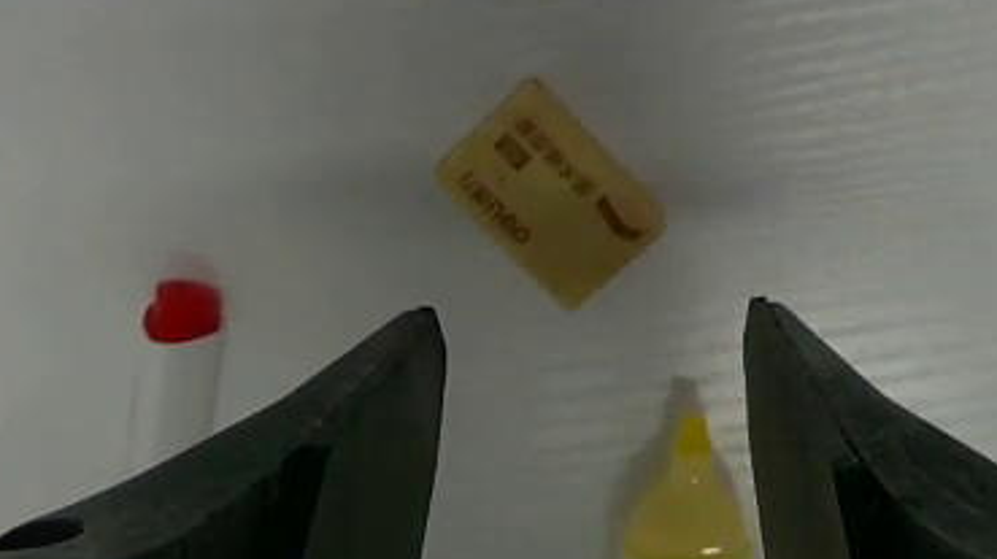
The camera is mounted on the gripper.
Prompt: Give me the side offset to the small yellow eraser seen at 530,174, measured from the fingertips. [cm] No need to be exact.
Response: 1 left

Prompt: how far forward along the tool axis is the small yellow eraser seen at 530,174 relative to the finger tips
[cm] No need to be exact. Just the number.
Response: 4

